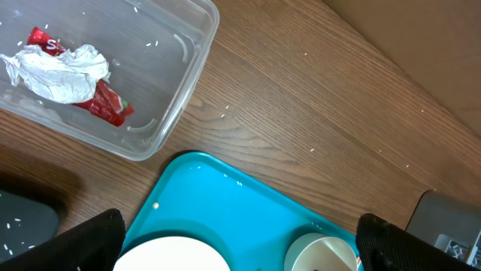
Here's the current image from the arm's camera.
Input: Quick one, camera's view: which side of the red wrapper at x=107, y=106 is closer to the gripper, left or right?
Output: Right
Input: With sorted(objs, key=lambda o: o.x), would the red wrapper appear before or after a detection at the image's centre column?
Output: Before
